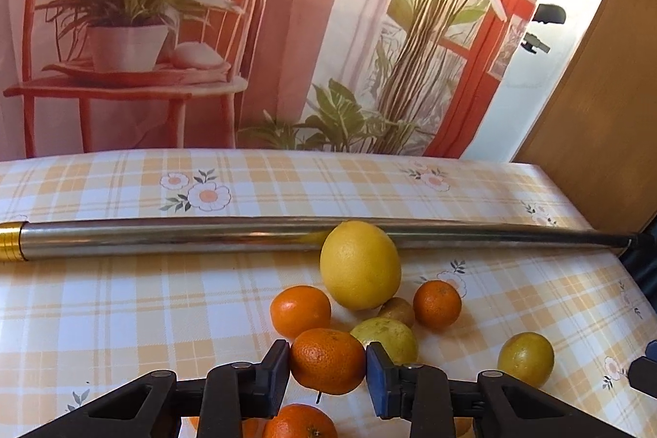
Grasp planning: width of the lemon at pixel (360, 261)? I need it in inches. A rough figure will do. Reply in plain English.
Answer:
Roughly 2in.
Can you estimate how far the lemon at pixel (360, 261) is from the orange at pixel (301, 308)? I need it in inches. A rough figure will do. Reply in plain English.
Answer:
About 2in apart.
